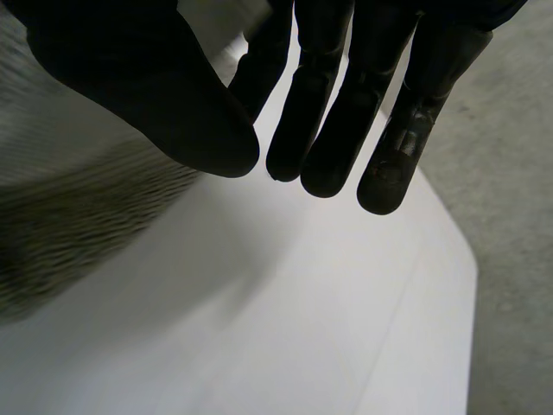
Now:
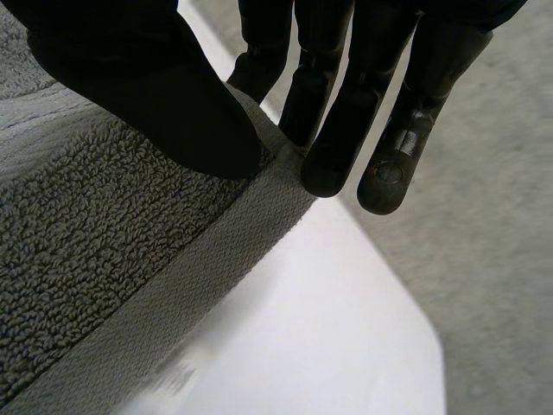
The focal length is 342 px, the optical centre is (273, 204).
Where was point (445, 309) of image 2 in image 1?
[485, 233]
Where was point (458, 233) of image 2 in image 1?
[508, 160]
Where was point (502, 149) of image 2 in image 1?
out of view
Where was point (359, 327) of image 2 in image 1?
[403, 231]
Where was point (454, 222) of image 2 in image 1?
[505, 149]
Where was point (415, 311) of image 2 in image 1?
[455, 233]
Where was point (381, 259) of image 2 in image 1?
[427, 184]
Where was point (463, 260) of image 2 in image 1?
[509, 187]
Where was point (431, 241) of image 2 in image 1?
[479, 168]
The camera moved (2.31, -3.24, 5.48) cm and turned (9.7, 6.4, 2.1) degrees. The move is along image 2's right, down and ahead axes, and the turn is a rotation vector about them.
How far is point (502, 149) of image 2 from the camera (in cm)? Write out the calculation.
Match in image 1: out of view, so can't triangulate
Estimated depth ≈ 47.1 cm
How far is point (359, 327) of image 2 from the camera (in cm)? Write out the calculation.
Match in image 1: (403, 231)
Lens distortion: small
Without the rotation = (403, 231) rotated by (-9.7, -6.4, -2.1) degrees = (366, 284)
Disparity in y = 284 - 327 = -43 px
Pixels from centre = 284 - 204 = 80 px
Depth = (focal length · move down - pixels from centre · move ahead) / disparity = (342 · (-3.24) - 80 · 5.48) / (-43) = (-1108.08 - 438.4) / (-43) = -1546.48 / (-43) = 36.0 cm
